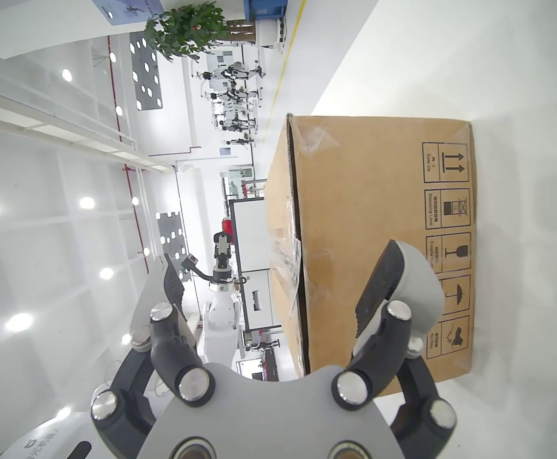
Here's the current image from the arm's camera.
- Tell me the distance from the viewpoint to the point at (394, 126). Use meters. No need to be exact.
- That's 0.16 m.
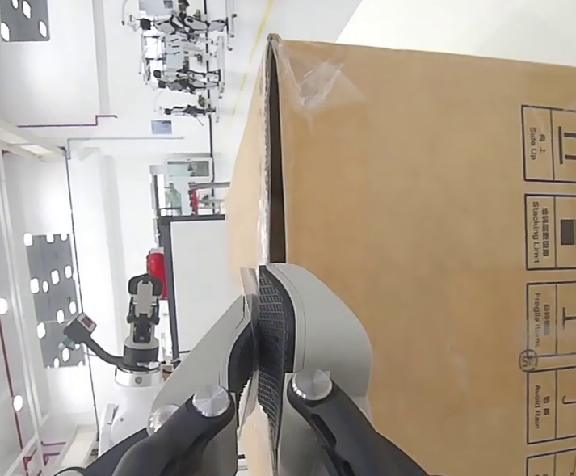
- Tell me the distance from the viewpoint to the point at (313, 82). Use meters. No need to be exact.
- That's 0.17 m.
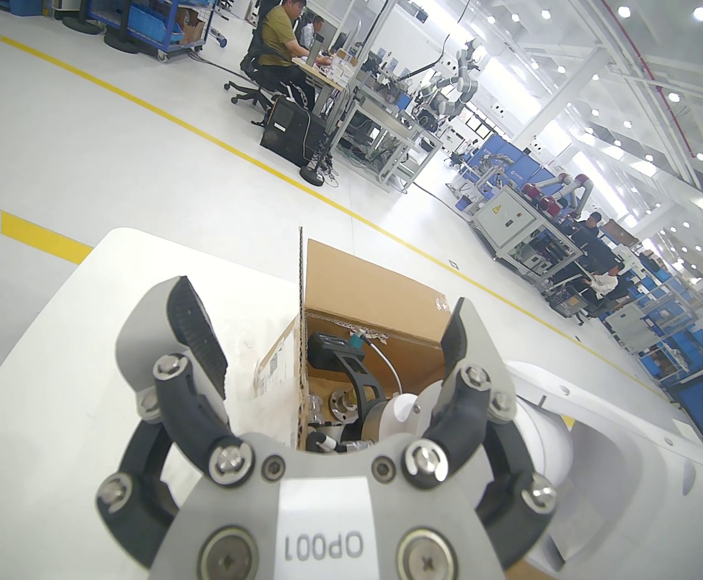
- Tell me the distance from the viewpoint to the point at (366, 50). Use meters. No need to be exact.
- That's 3.03 m.
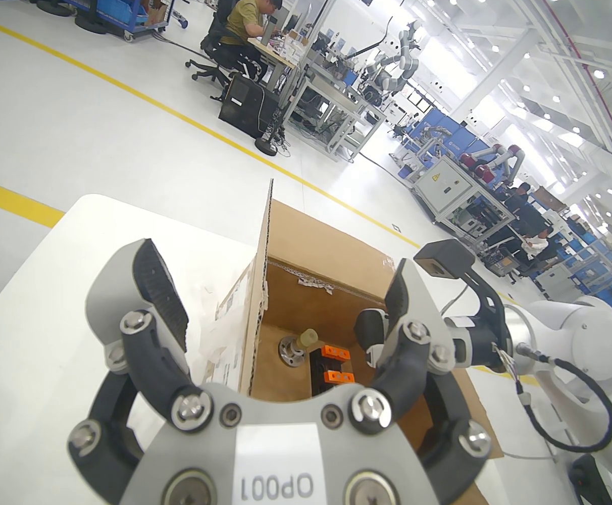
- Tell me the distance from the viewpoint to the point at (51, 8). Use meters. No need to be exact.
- That's 1.68 m.
